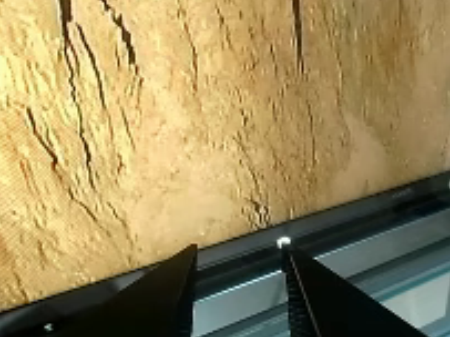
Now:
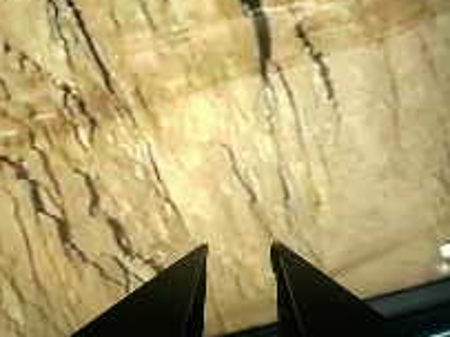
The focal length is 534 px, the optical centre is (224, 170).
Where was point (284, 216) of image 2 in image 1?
[87, 178]
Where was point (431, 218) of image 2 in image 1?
[231, 178]
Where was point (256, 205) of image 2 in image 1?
[57, 167]
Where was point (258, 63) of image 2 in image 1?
[59, 23]
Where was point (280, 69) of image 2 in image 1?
[81, 31]
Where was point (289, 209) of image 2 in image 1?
[91, 171]
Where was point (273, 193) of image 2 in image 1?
[76, 156]
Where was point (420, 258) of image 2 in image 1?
[220, 216]
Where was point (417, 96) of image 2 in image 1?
[215, 65]
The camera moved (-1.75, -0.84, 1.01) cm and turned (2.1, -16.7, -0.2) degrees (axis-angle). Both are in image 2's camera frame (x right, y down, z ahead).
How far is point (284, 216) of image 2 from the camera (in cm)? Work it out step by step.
In image 1: (87, 178)
Lens distortion: small
Without the rotation = (87, 178) rotated by (-2.1, 16.7, 0.2) degrees = (245, 197)
Shift in x = 245 - 284 = -39 px
Pixels from centre = 245 - 224 = 21 px
Depth = (focal length * move right - pixels from centre * move ahead) / shift = (534 * (-1.75) - 21 * 1.01) / (-39) = (-934.5 - 21.21) / (-39) = -955.71 / (-39) = 24.5 cm
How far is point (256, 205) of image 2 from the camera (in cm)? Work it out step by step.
In image 1: (57, 167)
Lens distortion: small
Without the rotation = (57, 167) rotated by (-2.1, 16.7, 0.2) degrees = (218, 186)
Shift in x = 218 - 256 = -38 px
Pixels from centre = 218 - 224 = -6 px
Depth = (focal length * move right - pixels from centre * move ahead) / shift = (534 * (-1.75) - (-6) * 1.01) / (-38) = (-934.5 - (-6.06)) / (-38) = -928.44 / (-38) = 24.4 cm
